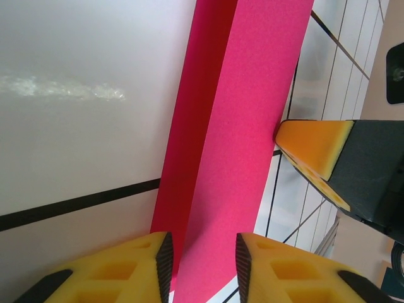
Is the gap between the fingertips and the paper near column 246, row 126 smaller than 1 inch? No
